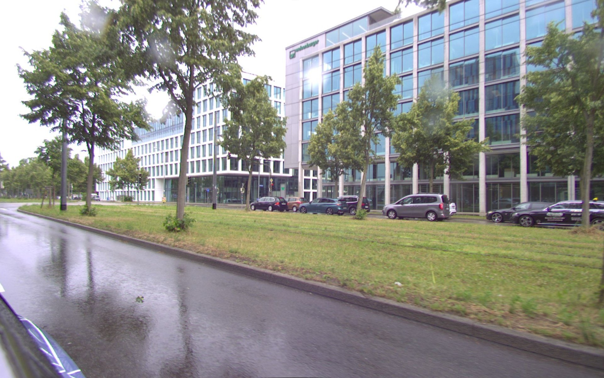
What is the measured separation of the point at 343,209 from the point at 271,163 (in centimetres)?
4897

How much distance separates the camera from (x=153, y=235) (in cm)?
904

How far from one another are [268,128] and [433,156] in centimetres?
1457

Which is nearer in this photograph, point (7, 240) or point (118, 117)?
point (7, 240)

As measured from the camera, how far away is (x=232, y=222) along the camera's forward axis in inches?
577

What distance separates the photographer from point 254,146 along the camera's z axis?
2518 centimetres

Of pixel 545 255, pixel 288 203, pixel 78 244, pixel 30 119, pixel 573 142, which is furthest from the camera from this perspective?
pixel 288 203

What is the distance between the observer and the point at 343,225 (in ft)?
46.1

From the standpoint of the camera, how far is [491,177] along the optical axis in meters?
35.7

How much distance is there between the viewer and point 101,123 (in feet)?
58.2

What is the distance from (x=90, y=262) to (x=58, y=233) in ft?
20.7

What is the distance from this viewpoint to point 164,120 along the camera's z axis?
8895 mm

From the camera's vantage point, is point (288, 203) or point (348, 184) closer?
point (288, 203)

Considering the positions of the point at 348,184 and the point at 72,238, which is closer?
the point at 72,238

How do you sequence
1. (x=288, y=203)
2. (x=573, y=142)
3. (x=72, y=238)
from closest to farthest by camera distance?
(x=72, y=238)
(x=573, y=142)
(x=288, y=203)

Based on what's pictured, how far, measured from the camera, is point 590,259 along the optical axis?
21.6ft

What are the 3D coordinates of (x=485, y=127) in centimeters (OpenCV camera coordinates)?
(2080, -650, 3471)

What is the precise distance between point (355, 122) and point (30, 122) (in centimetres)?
1698

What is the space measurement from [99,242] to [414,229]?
10.9 meters

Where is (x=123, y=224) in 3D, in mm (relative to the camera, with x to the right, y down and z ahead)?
(-6730, 1378, 12128)

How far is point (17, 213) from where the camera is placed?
2260 centimetres

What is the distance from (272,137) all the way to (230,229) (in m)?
13.5

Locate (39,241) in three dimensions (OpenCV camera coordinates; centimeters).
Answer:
(-769, 156, 936)
